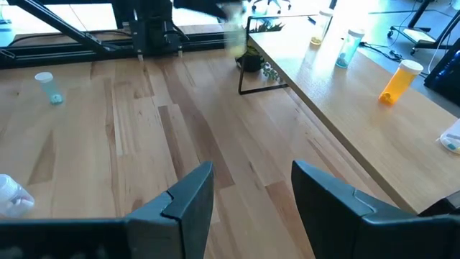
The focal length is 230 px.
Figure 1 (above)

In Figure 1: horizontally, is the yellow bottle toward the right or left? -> Right
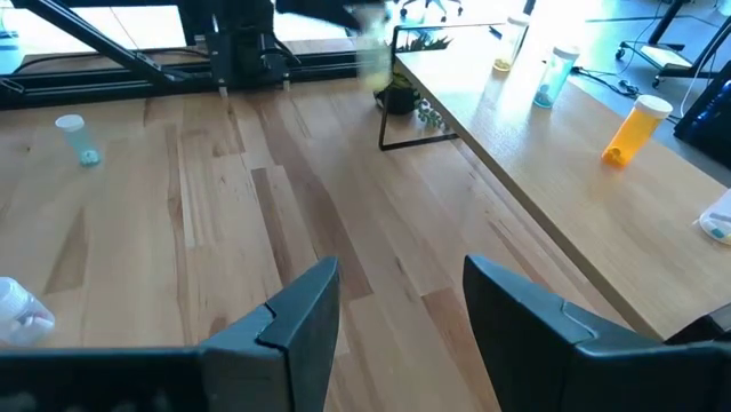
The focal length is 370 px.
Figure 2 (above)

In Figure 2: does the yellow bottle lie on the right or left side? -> Right
